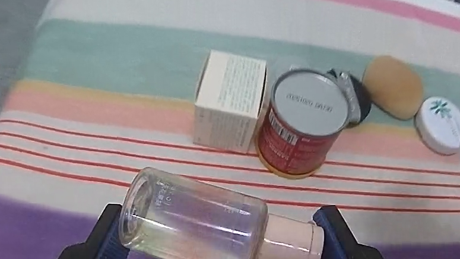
- closer to camera (the striped cloth @ 97,106 vs the pink cap @ 288,256): The pink cap
- the cardboard box @ 229,95 width: 4 cm
- physical length of the cardboard box @ 229,95: 7 cm
- real distance the pink cap @ 288,256 to the striped cloth @ 97,106: 23 cm
- the cardboard box @ 229,95 z-depth: 24 cm
